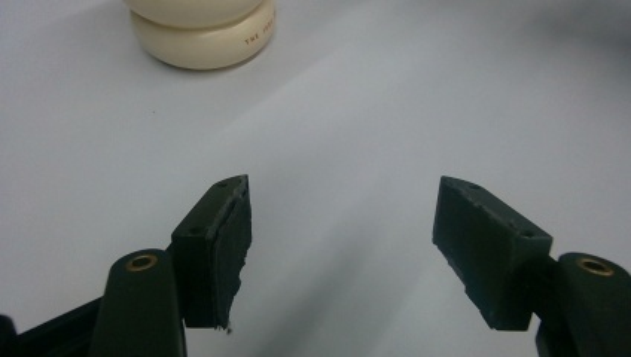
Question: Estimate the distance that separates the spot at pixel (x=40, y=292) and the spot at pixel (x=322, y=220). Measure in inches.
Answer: Approx. 5.5 in.

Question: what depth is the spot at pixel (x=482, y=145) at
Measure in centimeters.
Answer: Approx. 21.6 cm.

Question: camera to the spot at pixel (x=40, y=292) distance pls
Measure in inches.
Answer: Approx. 6.0 in.

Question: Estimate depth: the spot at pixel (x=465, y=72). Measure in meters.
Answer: Approx. 0.253 m.

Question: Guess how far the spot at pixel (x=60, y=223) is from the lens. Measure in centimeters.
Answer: Approx. 17.0 cm.

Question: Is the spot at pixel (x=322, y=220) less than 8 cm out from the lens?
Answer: No.

